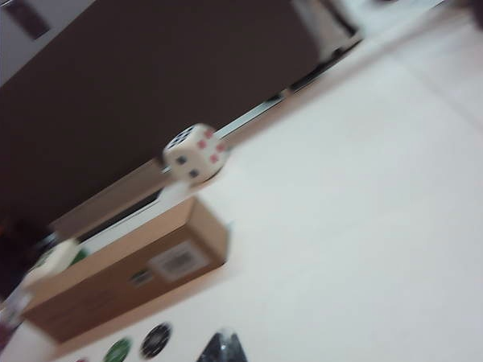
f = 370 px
forward distance from the jaw tips along the gripper's pointing direction to the black chip	0.18 meters.
tool-frame planar TCP move to the black chip	0.10 meters to the left / 0.24 meters down.
